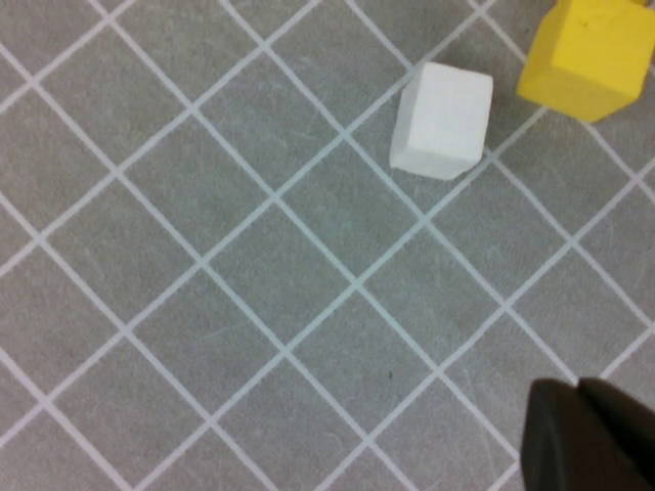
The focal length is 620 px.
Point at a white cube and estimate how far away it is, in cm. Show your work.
Position in the image: (442, 120)
Edges: (430, 177), (454, 67)
Apparent size = √((454 - 430)² + (177 - 67)²) = 113 px
Physical size ≈ 4.2 cm
Depth = focal length · physical size / apparent size = 620 · 4.2 / 113 = 23.0 cm
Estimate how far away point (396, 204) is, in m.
0.250
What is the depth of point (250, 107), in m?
0.249
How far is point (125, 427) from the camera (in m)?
0.236
